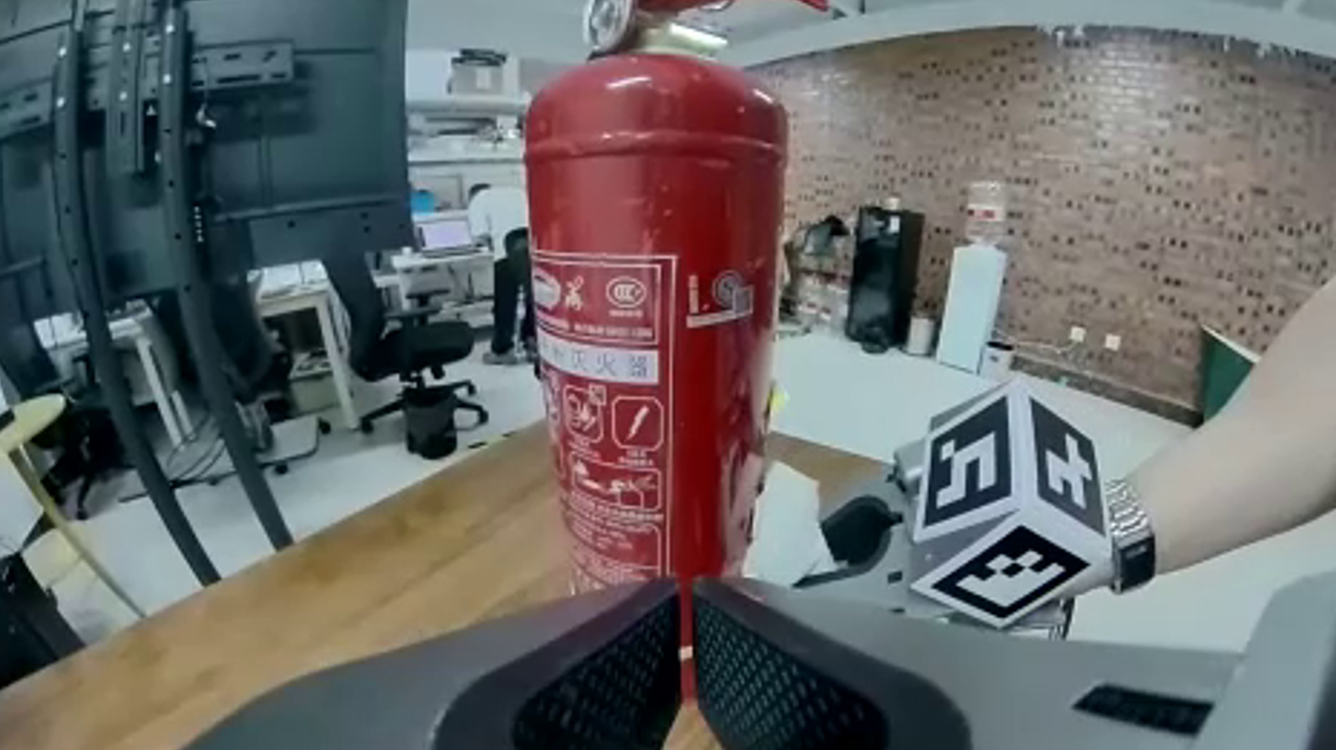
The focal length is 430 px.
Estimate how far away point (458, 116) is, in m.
2.934
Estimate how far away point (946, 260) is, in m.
2.951
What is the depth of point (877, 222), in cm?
299.8
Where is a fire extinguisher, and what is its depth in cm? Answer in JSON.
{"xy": [656, 153], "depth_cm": 15.0}
